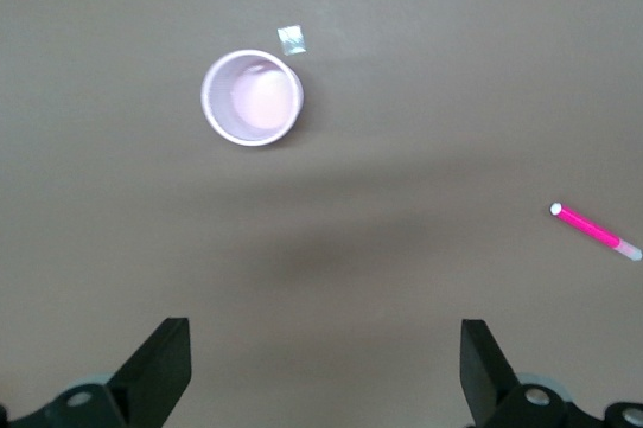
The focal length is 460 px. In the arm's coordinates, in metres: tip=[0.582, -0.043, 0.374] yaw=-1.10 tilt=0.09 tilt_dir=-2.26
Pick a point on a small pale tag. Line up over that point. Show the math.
Small pale tag: pixel (291, 39)
Where the gripper would land: (335, 153)
Offset right in the image: about -0.047 m
Offset up in the image: about 0.132 m
Image right, in the arm's axes = (cos(yaw), sin(yaw)) = (cos(-1.10), sin(-1.10)) = (0.454, -0.891)
Image up, in the arm's axes = (-sin(yaw), cos(yaw)) = (0.891, 0.454)
Move = offset right * image right + offset up * image up = -0.047 * (0.454, -0.891) + 0.132 * (0.891, 0.454) = (0.096, 0.102) m
Goal = tip + move = (0.582, -0.043) + (0.096, 0.102) = (0.678, 0.059) m
Length of the move = sqrt(0.096^2 + 0.102^2) = 0.140 m
Lined up to begin with (within 0.02 m)? 0.140 >= 0.02, so no
